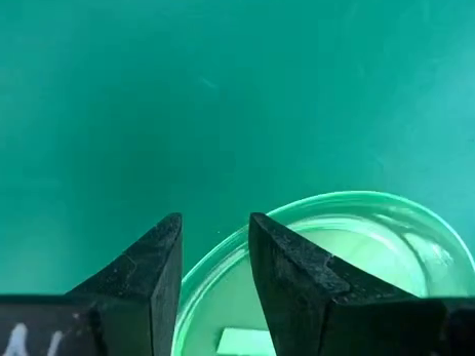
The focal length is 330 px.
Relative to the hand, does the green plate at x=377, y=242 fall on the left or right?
right
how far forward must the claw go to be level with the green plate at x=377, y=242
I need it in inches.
1.2 inches
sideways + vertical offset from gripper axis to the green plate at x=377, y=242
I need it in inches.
right 2.9 inches, down 0.9 inches
